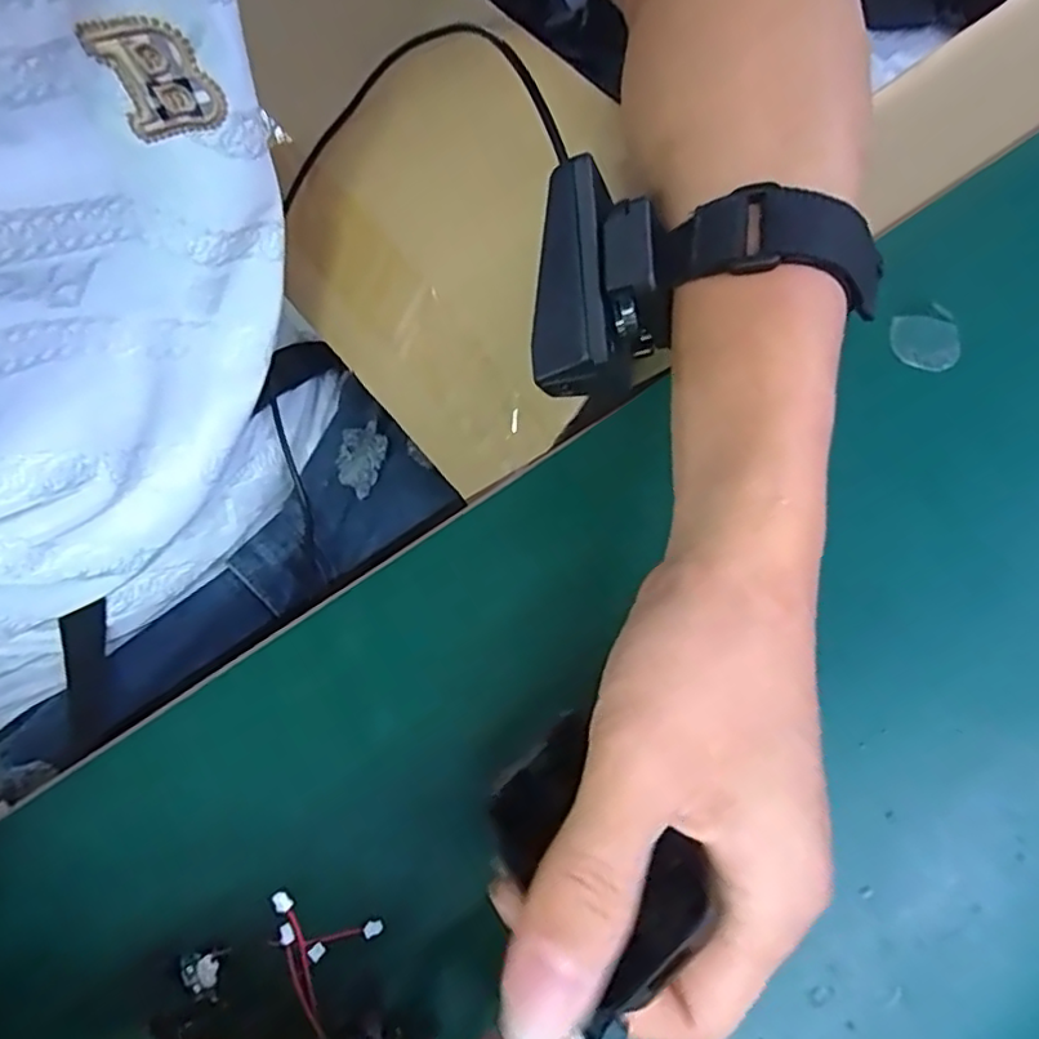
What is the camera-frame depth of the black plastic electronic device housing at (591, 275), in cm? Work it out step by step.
Edge pixels: (588, 154), (586, 396)
Physical size across the view ≈ 7.8 cm
Apparent size = √((588 - 586)² + (396 - 154)²) = 242 px
Focal length ≈ 730 px
Depth = focal length · physical size / apparent size = 730 · 7.8 / 242 = 23.5 cm
